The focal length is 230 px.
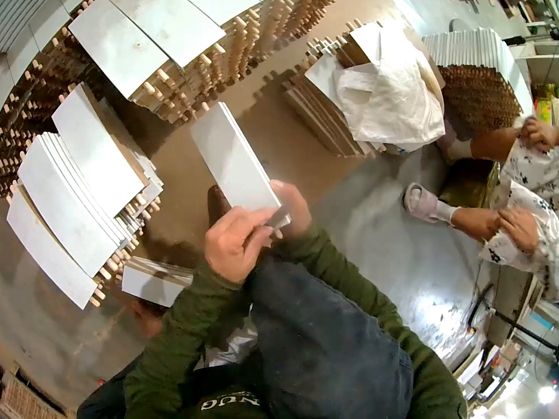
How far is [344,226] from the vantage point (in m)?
0.696

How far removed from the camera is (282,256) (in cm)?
33.3

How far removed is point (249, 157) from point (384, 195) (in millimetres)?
573

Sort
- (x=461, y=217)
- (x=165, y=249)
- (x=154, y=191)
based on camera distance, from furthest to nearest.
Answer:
(x=461, y=217)
(x=165, y=249)
(x=154, y=191)

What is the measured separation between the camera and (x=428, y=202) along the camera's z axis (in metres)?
0.704

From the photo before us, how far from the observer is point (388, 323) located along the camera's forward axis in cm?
27.7

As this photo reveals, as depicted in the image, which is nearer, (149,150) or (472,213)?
(149,150)

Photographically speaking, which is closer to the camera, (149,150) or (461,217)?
(149,150)

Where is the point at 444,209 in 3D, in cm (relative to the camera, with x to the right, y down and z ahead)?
(62.6, 0.0, 73.0)

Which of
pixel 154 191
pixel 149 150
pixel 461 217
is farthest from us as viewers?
pixel 461 217

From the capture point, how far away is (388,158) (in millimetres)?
676

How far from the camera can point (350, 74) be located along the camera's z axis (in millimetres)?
309

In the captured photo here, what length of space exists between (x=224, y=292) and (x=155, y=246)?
27.2cm

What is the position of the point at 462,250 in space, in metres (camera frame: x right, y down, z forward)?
(0.958, 0.219, 0.940)

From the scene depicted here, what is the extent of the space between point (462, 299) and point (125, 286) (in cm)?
178.5

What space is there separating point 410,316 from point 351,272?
94.5 cm

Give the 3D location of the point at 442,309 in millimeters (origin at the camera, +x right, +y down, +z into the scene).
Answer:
(981, 610, 1064)

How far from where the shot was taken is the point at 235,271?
270mm

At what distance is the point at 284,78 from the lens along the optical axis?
44.1cm

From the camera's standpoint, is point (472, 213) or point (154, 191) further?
point (472, 213)

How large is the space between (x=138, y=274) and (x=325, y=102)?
48.6 centimetres

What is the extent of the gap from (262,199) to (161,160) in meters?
0.263

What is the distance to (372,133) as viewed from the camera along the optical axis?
1.130ft
